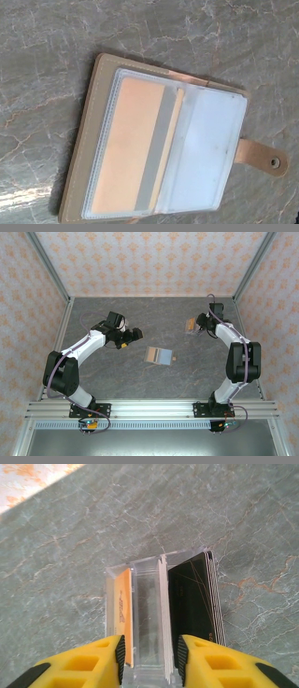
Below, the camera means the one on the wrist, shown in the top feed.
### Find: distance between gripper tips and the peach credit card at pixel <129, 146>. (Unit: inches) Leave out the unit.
5

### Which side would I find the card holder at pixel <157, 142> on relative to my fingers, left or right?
right

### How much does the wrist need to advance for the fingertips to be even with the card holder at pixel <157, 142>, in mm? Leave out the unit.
133

